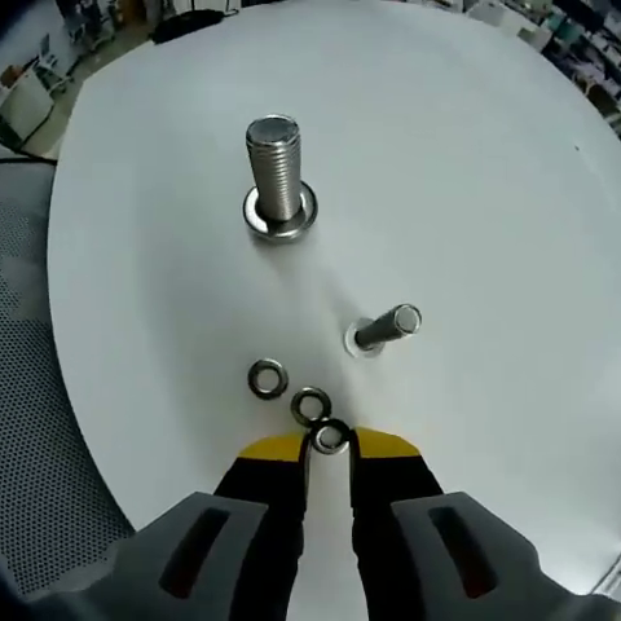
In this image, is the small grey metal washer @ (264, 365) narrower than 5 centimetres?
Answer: Yes
